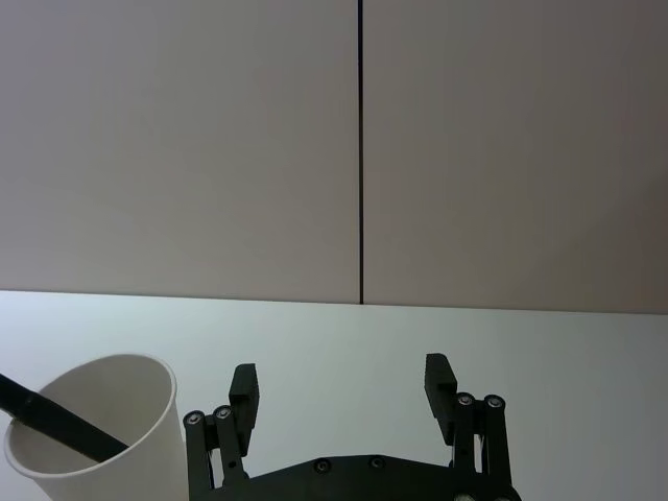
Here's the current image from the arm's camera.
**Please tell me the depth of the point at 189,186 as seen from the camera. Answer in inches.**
17.8 inches

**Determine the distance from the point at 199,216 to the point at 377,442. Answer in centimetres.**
30.3 centimetres

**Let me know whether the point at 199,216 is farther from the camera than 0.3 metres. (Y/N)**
Y

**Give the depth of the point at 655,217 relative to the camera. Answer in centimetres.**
40.1 centimetres

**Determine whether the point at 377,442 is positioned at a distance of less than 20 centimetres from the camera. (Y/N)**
N

